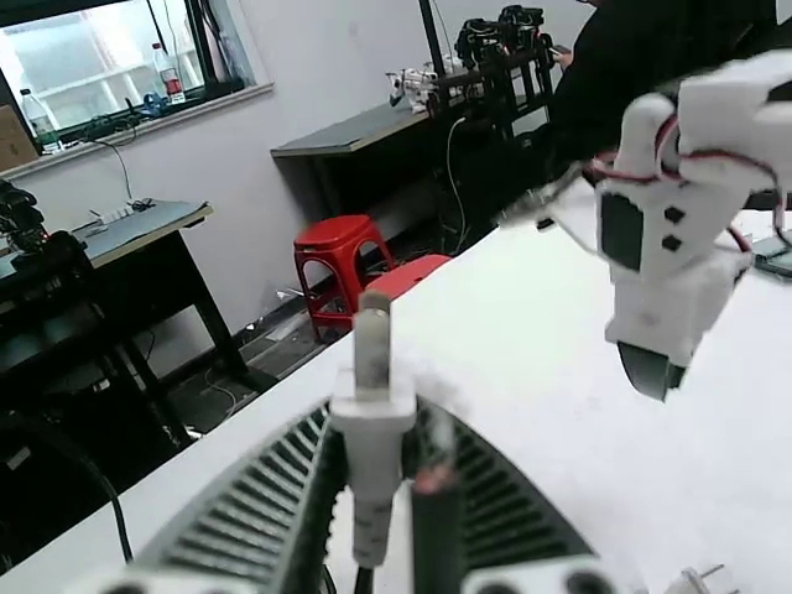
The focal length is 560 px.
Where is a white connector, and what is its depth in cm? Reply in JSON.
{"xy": [373, 402], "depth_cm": 11.5}
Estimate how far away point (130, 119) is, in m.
1.949
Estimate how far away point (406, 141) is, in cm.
242.7
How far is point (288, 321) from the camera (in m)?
2.410
